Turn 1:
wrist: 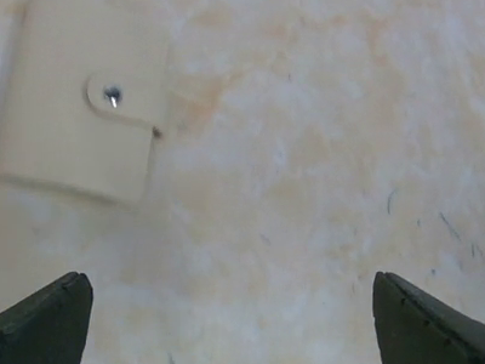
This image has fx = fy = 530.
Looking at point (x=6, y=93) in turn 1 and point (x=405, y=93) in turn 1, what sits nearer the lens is point (x=6, y=93) in turn 1.
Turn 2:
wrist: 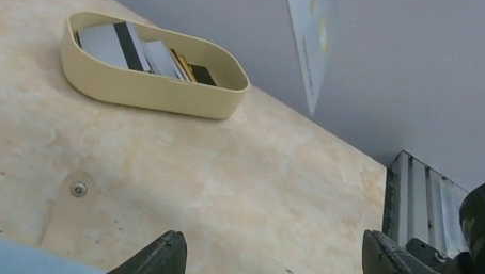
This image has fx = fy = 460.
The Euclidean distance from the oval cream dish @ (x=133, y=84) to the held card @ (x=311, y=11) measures 0.331 meters.
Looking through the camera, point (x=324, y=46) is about 0.143 meters away.
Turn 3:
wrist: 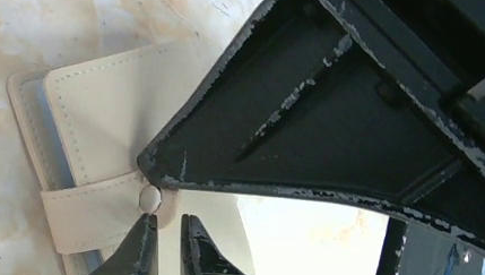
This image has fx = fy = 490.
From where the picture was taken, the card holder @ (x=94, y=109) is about 0.151 meters away.
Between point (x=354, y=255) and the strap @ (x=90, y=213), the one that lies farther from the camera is point (x=354, y=255).
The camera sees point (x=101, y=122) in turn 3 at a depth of 0.152 meters.
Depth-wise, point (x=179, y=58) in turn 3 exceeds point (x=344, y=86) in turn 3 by 0.031 meters.
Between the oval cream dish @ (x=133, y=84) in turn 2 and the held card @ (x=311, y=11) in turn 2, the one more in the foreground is the held card.
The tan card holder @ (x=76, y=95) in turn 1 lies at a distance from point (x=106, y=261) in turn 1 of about 0.086 meters.
